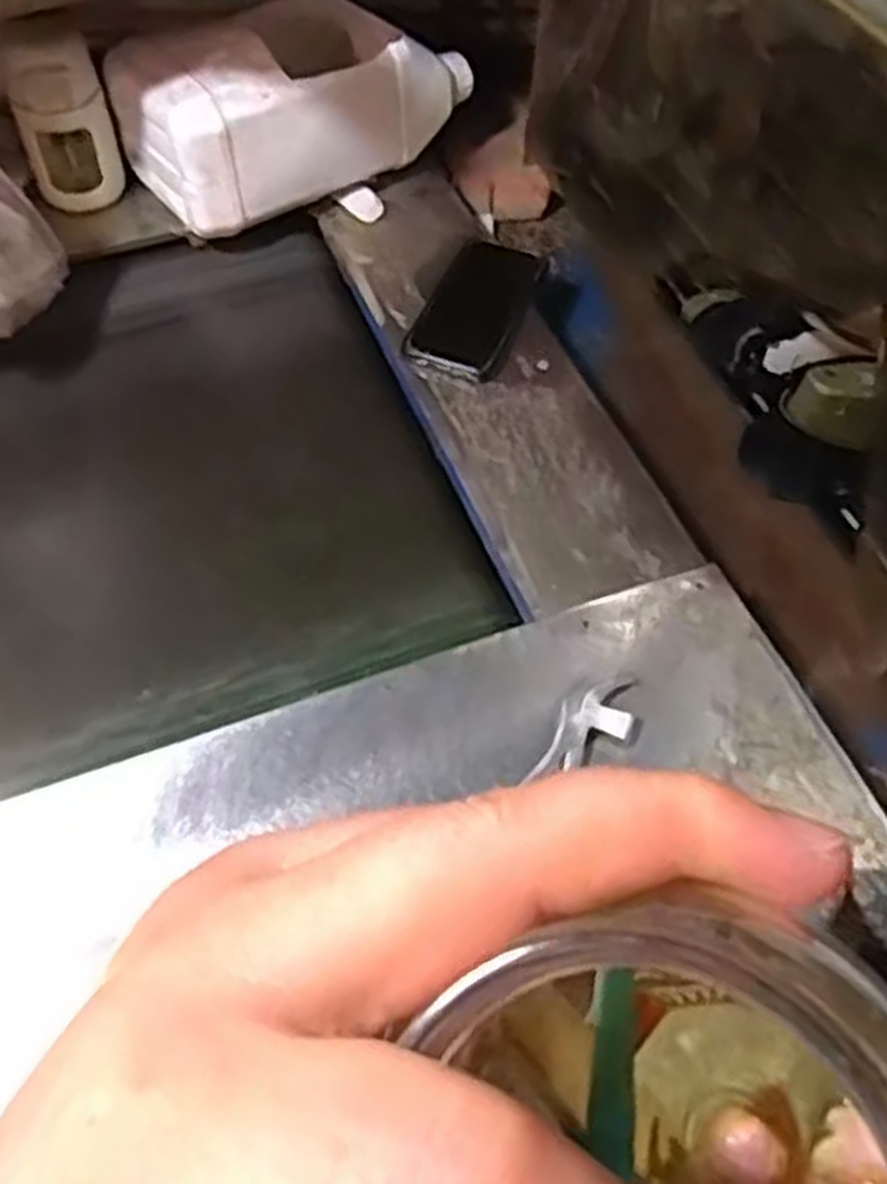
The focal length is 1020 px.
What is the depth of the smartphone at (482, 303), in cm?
82.8
